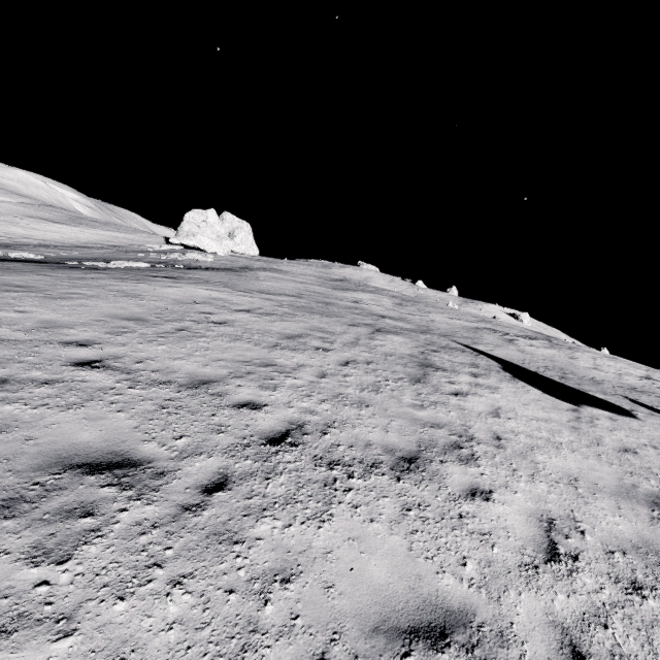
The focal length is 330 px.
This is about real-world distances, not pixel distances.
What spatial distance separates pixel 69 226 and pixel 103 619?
181 ft

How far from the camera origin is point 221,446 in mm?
4934

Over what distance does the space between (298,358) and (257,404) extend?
9.22ft

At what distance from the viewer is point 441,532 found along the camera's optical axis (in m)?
4.31

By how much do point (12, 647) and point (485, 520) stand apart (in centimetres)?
508

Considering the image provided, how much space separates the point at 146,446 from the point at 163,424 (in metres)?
0.53

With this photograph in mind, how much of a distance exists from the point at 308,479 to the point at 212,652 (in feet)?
7.29

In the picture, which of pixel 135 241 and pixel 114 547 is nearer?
pixel 114 547

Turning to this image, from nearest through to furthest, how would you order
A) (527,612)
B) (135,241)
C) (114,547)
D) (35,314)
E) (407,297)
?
(114,547), (527,612), (35,314), (407,297), (135,241)

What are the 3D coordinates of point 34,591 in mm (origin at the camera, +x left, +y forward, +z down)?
(2425, 2709, 2146)

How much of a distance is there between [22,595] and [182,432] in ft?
8.00

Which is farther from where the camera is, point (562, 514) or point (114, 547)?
point (562, 514)

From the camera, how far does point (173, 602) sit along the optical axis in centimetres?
286

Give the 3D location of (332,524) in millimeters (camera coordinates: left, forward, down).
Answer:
(-32, 4047, 2384)

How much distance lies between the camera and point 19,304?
27.4 ft

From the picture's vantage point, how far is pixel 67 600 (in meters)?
2.70

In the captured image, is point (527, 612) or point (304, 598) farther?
point (527, 612)

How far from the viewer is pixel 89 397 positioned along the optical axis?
535cm

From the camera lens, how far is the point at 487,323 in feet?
81.1

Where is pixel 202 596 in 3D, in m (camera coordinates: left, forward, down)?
(1.14, 2.96, 2.39)

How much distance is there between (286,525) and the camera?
12.7 feet

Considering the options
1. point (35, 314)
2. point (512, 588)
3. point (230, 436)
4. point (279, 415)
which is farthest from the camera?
point (35, 314)

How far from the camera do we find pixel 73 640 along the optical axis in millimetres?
2473
